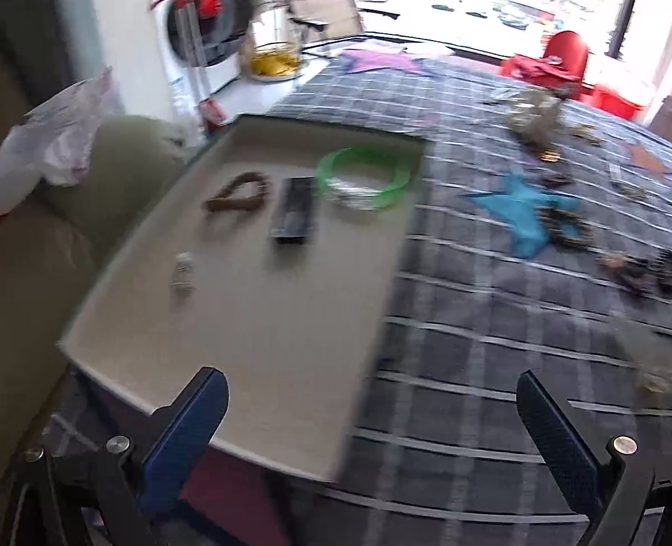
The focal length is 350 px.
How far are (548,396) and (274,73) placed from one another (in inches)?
84.03

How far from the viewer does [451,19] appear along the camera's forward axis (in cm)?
159.4

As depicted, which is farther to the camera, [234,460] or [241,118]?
[241,118]

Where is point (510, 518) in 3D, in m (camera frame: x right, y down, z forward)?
(0.096, 0.143, 0.145)

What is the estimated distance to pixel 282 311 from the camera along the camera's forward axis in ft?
0.76

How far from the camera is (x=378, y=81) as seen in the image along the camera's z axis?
47.2 cm

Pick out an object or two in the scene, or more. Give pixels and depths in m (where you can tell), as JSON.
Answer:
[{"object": "green sofa", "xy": [1, 291]}, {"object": "brown bead bracelet", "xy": [236, 193]}, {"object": "black hair clip", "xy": [293, 210], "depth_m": 0.281}, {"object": "shallow tray", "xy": [278, 331], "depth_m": 0.225}, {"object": "small silver earring", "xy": [183, 274], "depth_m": 0.253}, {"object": "green bangle", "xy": [365, 181]}]

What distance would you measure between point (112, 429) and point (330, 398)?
0.504 feet

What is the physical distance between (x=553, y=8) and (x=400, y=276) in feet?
7.19

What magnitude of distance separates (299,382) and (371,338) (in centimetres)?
5.4

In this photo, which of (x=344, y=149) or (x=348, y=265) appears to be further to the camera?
(x=344, y=149)

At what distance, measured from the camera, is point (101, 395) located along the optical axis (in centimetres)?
19.8

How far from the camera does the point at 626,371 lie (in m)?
0.19

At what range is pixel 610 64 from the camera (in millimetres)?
1188

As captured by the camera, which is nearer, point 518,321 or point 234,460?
point 234,460

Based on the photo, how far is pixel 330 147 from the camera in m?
0.33

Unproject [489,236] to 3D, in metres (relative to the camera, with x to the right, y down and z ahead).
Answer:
(0.129, -0.031, 0.273)

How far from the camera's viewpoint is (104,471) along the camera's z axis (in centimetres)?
5.6
